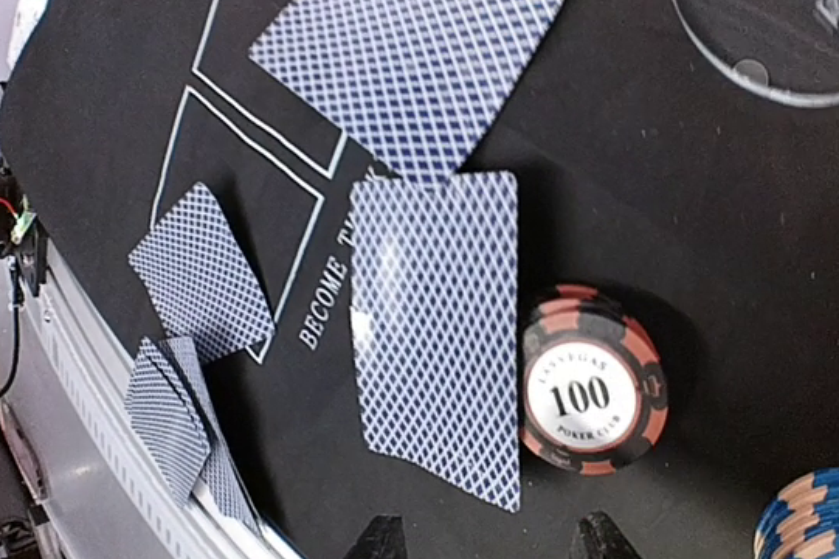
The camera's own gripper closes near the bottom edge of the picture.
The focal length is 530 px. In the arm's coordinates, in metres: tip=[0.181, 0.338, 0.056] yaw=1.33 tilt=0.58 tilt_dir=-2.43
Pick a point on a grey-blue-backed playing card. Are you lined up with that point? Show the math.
Grey-blue-backed playing card: at (436, 246)
Spot straight below the gripper: (548, 469)
Gap right in the picture ≈ -0.033 m
Gap up in the picture ≈ 0.053 m
Picture right, in the arm's axes = (cos(yaw), sin(yaw)) = (cos(1.33), sin(1.33)) = (0.238, 0.971)
Picture up, in the arm's axes = (-sin(yaw), cos(yaw)) = (-0.971, 0.238)
Move = gap right * picture right + gap up * picture up = -0.033 * (0.238, 0.971) + 0.053 * (-0.971, 0.238) = (-0.059, -0.019) m
Target = tip + move = (0.181, 0.338) + (-0.059, -0.019) = (0.122, 0.319) m
Distance to move = sqrt((-0.059)^2 + (-0.019)^2) = 0.062 m
Lined up (within 0.02 m)? 0.062 >= 0.02, so no
